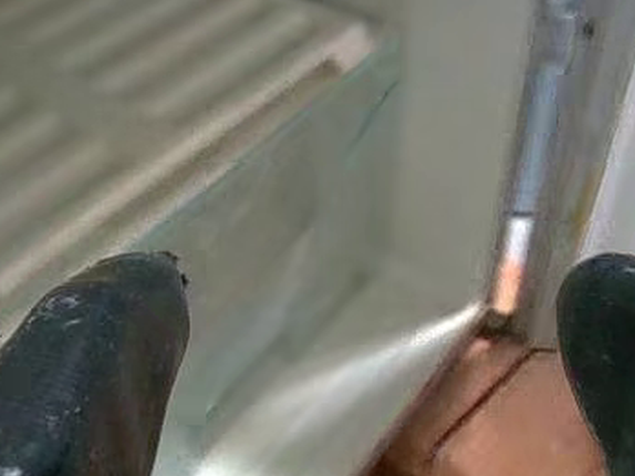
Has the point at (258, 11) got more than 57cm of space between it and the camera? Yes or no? No
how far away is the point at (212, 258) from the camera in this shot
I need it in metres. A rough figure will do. Approximately 0.41m
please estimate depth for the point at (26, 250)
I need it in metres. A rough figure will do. Approximately 0.30m
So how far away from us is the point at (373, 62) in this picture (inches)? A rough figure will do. Approximately 17in
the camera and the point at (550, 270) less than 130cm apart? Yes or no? Yes
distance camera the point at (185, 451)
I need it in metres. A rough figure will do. Approximately 0.48m
